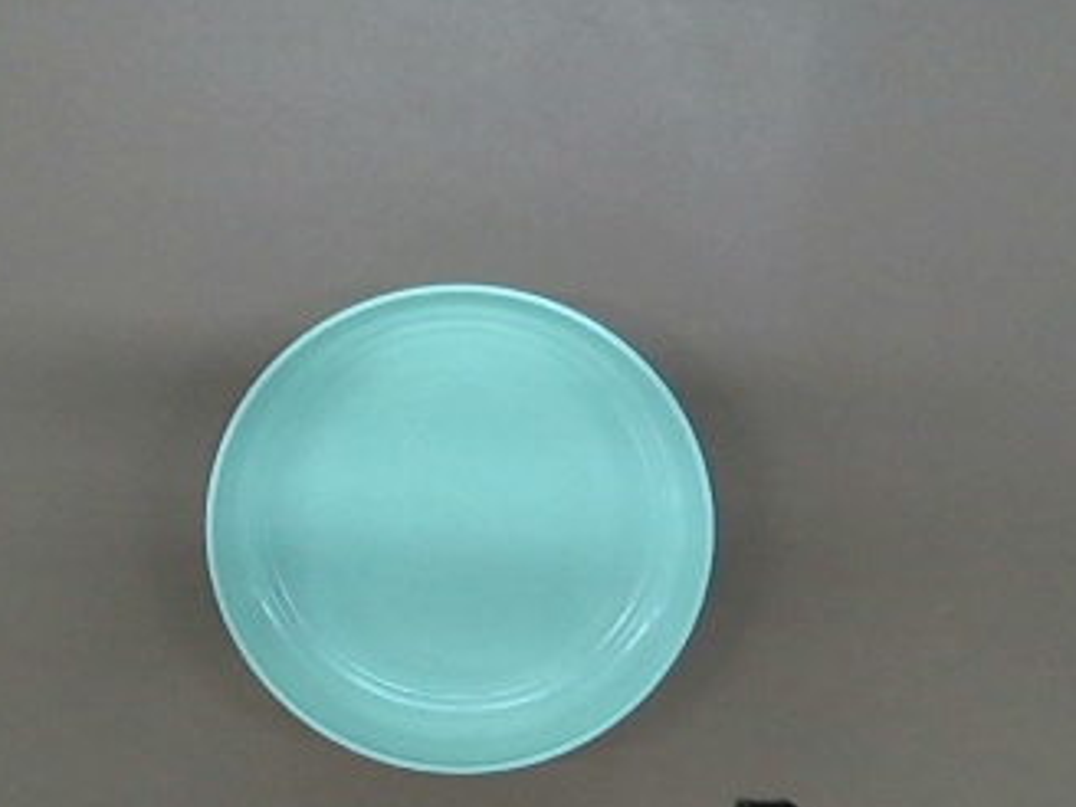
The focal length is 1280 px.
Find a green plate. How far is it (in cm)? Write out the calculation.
Pixel: (464, 516)
Edge pixels: (208, 528), (713, 528)
Size in the image = 713 - 208 = 505 px
Physical size ~ 19.6 cm
Depth = focal length * physical size / size in the image = 1280 * 19.6 / 505 = 49.7 cm
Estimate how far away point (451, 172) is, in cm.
49.9
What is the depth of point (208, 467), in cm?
51.9
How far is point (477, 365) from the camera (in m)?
0.50
